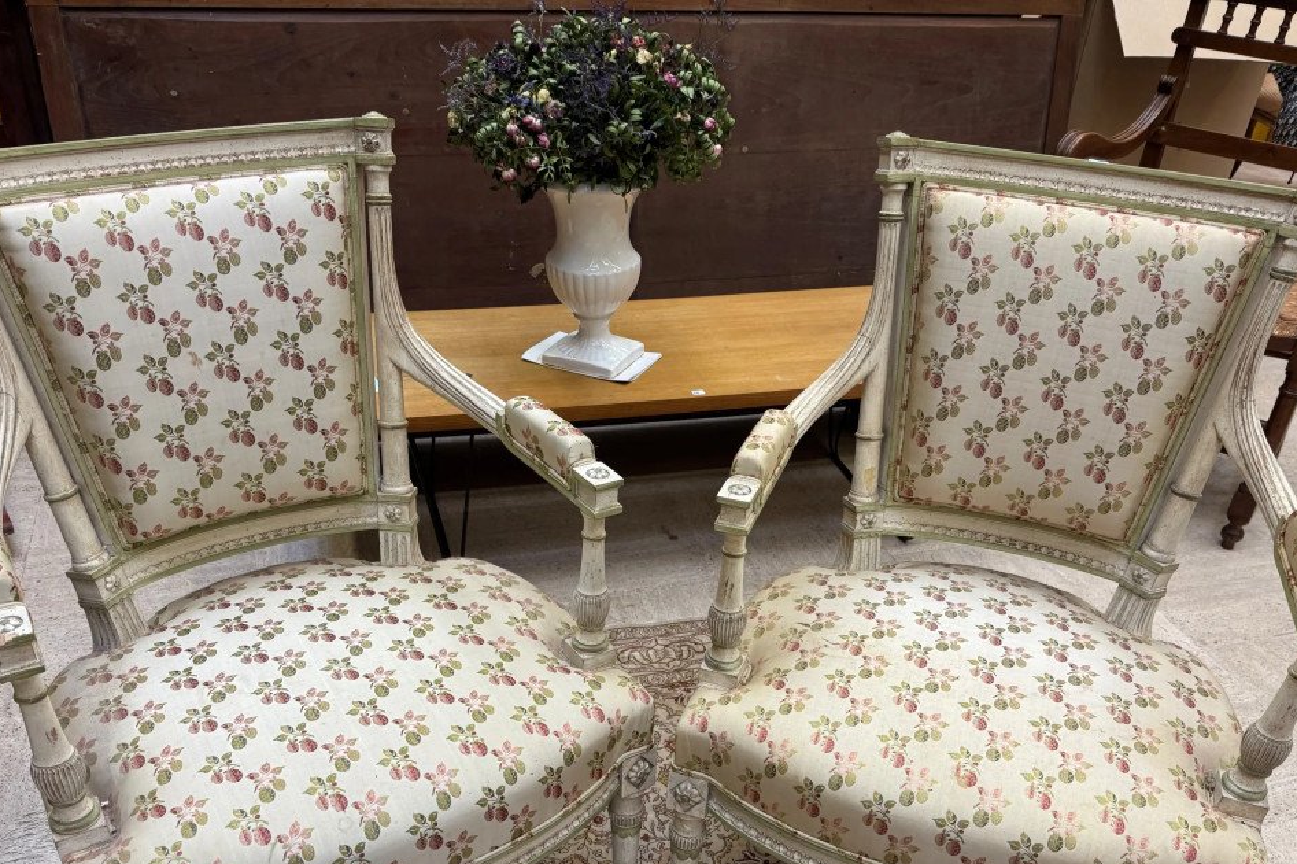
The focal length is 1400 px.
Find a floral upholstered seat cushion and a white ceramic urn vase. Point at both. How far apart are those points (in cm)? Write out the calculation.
Floral upholstered seat cushion: pixel (325, 748), depth: about 118.4 cm
White ceramic urn vase: pixel (592, 277), depth: about 183.3 cm
Offset in the image plane: about 59.0 cm
Depth offset = 183.3 - 118.4 = 64.9 cm
Distance = sqrt(offset in the image plane^2 + depth offset^2) = sqrt(59.0^2 + 64.9^2) = 87.7 cm
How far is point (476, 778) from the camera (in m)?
1.204
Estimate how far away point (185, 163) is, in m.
1.284
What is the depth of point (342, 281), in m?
1.357
